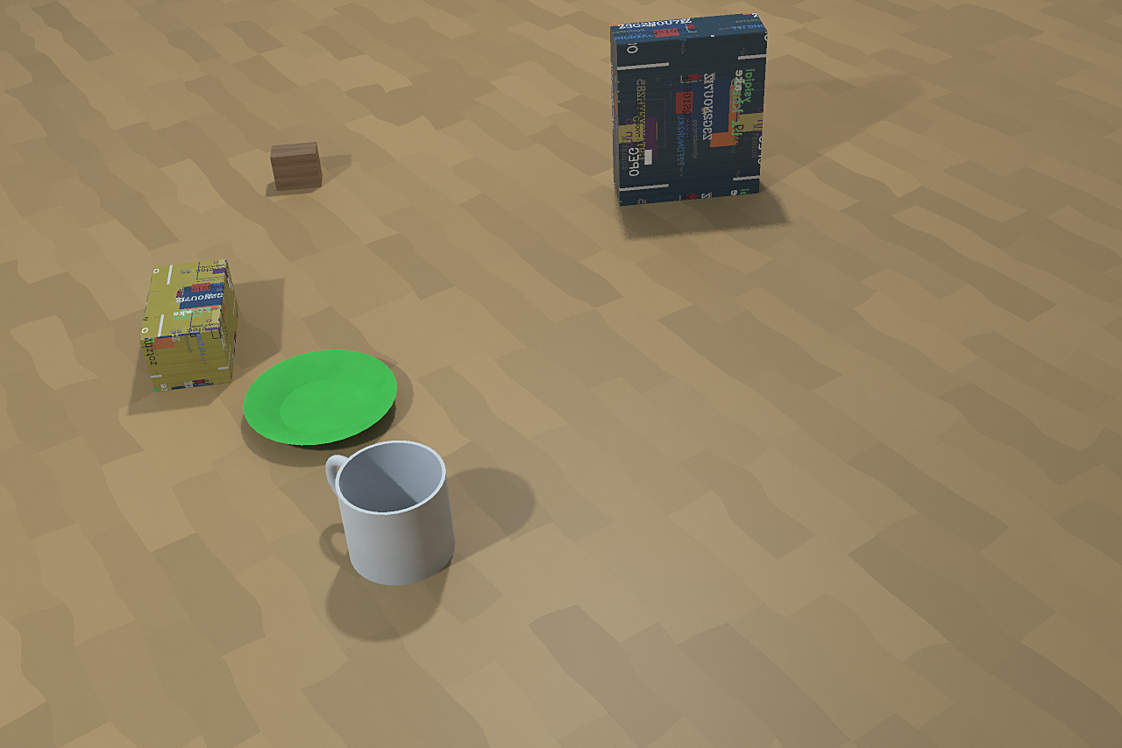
Operator: Looking at this photo, what's the depth of the box at (x=190, y=325)?
Options: 2.6 m | 1.3 m
Robot: 1.3 m
Operator: Can you see whether the plate at (x=320, y=397) or the block at (x=296, y=166) is farther from the camera?
Options: the plate | the block
Robot: the block
Operator: How far back from the lens is the spot at pixel (x=576, y=196)?
Options: 1.6 m | 1.1 m | 2.2 m | 3.1 m
Robot: 1.6 m
Operator: Measured from the camera, is the spot at pixel (x=700, y=102) farther than the spot at pixel (x=599, y=94)?
Options: No | Yes
Robot: No
Operator: please estimate depth for the spot at pixel (x=614, y=135)
Options: 1.0 m | 1.5 m
Robot: 1.5 m
Operator: Tell me the distance between the camera and the spot at pixel (x=677, y=150).
Options: 2.1 m | 1.5 m | 1.1 m | 3.0 m
Robot: 1.5 m
